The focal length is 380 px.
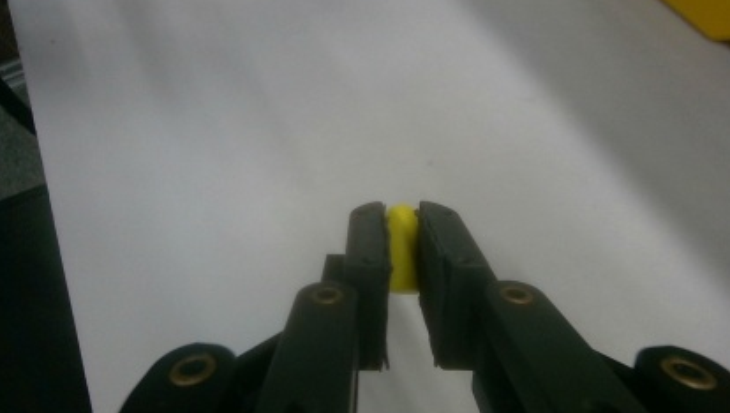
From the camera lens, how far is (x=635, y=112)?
16.2 centimetres

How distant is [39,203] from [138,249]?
0.221 m

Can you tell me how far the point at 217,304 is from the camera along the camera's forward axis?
135 millimetres

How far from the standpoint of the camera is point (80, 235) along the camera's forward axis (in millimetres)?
147

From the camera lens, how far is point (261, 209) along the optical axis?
14.9cm

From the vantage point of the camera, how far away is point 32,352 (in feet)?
0.438

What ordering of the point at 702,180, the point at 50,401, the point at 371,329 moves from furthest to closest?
1. the point at 702,180
2. the point at 50,401
3. the point at 371,329

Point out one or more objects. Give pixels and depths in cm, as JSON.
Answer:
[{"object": "white tabletop", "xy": [212, 127], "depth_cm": 16.4}]

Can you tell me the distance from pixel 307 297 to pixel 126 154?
0.441ft

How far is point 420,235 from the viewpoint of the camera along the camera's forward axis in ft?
0.297

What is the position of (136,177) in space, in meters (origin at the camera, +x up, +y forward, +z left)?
(0.012, 0.156, 0.093)

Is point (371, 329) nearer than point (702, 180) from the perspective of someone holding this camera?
Yes

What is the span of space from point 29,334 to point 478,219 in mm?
169

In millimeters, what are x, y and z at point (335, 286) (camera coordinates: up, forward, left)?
(-15, 71, 5)

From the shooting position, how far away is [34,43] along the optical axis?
186mm

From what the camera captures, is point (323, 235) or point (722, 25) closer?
point (323, 235)

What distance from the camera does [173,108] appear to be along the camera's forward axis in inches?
6.65

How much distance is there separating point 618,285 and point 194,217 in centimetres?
15.8
